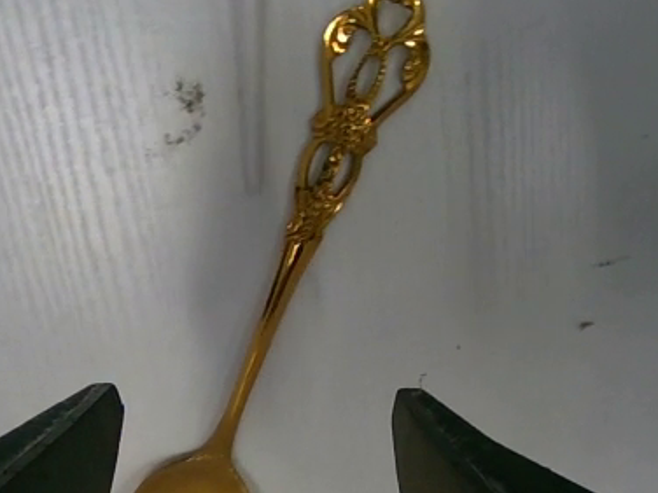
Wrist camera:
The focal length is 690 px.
Question: How far does the TCP still need to travel forward to reach the level of the gold spoon at x=273, y=306?
a. 4.0 cm
b. 6.2 cm
Answer: a.

Question: How far left/right must the TCP travel to sit in line with the gold spoon at x=273, y=306?
Answer: 0.3 cm to the right

